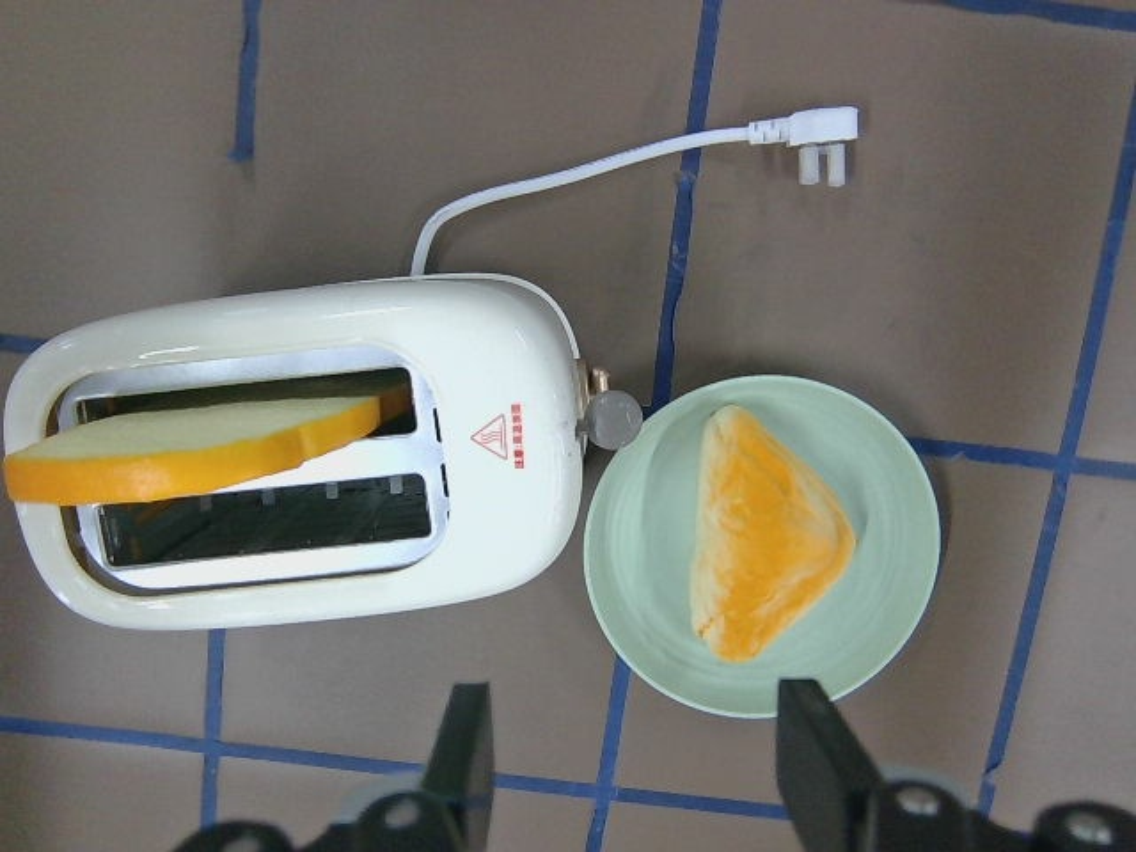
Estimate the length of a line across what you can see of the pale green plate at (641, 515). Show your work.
Physical span ≈ 19.8 cm
Edge pixels: (590, 592), (932, 496)
Span in the image = √((932 − 590)² + (592 − 496)²) = 355 px
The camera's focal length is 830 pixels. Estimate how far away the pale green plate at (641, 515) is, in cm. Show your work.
Distance = focal length × physical span ÷ span in the image = 830 × 19.8 ÷ 355 = 46.3 cm
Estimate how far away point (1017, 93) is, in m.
0.443
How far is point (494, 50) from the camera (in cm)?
44.2
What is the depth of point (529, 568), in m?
0.327
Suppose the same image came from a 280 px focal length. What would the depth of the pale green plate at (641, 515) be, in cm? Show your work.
Distance = focal length × physical span ÷ span in the image = 280 × 19.8 ÷ 355 = 15.6 cm
